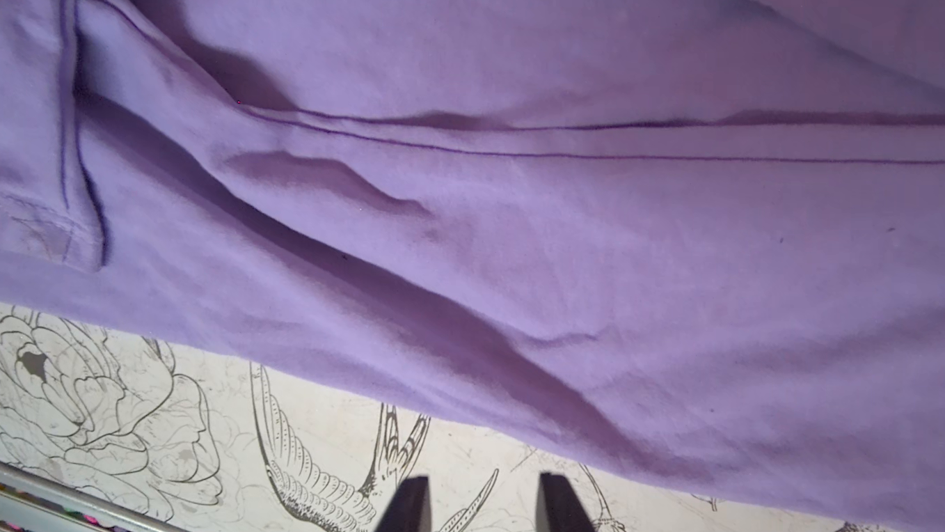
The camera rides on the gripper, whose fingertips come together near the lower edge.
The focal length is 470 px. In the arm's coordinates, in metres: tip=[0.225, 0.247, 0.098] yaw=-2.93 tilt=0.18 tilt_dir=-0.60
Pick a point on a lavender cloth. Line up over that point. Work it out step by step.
Lavender cloth: at (551, 134)
Going straight down, the gripper lands at: (514, 301)
Gap right in the picture ≈ 0.010 m
Gap up in the picture ≈ 0.058 m
Picture right, in the arm's axes = (cos(yaw), sin(yaw)) = (cos(-2.93), sin(-2.93)) = (-0.978, -0.210)
Picture up, in the arm's axes = (-sin(yaw), cos(yaw)) = (0.210, -0.978)
Move = gap right × picture right + gap up × picture up = 0.010 × (-0.978, -0.210) + 0.058 × (0.210, -0.978) = (0.002, -0.059) m
Goal = tip + move = (0.225, 0.247) + (0.002, -0.059) = (0.227, 0.188) m
Length of the move = √(0.002² + (-0.059)²) = 0.059 m
Lined up to begin with (within 0.02 m)? 0.059 ≥ 0.02, so no
